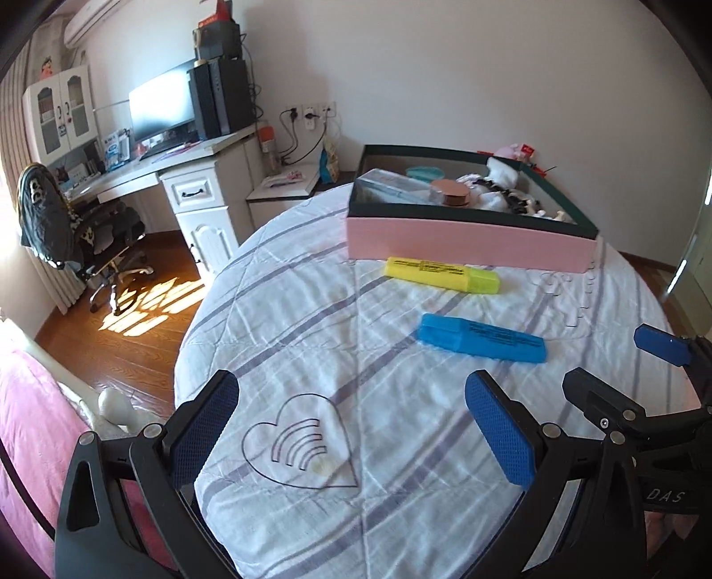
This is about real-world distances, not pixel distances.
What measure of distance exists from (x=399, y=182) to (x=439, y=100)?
119.5 centimetres

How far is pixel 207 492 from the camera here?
11.1cm

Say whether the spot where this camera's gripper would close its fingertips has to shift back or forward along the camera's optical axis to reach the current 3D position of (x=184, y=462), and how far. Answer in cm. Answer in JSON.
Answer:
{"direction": "back", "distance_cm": 7.2}

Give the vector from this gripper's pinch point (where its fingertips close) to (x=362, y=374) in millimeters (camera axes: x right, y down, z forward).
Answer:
(9, 17, 39)

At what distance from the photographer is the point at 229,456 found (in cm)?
12.9

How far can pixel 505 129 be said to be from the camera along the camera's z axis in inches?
41.73

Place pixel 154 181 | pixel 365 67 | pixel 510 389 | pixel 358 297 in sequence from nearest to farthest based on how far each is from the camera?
pixel 510 389 < pixel 358 297 < pixel 154 181 < pixel 365 67

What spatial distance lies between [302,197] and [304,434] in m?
1.060

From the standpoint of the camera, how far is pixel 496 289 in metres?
0.215

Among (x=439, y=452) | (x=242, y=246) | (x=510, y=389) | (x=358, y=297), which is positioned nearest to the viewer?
(x=439, y=452)

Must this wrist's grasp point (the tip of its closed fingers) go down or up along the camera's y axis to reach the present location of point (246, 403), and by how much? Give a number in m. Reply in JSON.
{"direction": "down", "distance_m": 0.035}

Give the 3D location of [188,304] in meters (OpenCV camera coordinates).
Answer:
(-0.837, 0.062, 1.252)

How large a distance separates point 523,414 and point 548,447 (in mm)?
17

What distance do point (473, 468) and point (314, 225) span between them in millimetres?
282

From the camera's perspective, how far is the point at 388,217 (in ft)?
0.761

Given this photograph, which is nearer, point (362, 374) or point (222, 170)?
point (362, 374)

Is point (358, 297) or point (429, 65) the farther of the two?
point (429, 65)

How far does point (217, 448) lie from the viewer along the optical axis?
13.2 centimetres

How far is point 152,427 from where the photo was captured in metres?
0.062

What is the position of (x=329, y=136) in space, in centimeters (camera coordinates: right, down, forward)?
(-9.8, -78.9, 122.4)

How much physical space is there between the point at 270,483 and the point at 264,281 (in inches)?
6.64

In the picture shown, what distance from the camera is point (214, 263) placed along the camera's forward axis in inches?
46.35

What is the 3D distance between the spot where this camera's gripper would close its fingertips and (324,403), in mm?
43

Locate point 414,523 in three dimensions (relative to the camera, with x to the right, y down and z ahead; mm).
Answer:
(33, 116, 98)

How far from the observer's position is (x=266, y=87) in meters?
1.049

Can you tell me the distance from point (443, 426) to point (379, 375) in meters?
0.052

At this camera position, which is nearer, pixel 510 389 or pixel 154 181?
pixel 510 389
